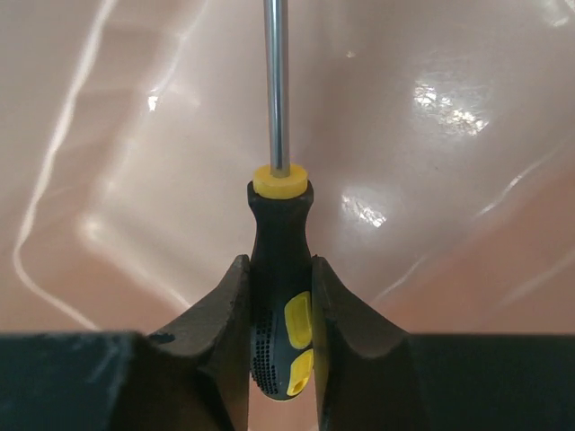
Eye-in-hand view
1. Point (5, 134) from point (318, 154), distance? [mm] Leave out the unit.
120
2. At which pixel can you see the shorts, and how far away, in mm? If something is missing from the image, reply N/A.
N/A
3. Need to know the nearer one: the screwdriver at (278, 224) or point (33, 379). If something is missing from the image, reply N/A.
point (33, 379)
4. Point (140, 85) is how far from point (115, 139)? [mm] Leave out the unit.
31
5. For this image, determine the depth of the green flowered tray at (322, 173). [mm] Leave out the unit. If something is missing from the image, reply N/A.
N/A
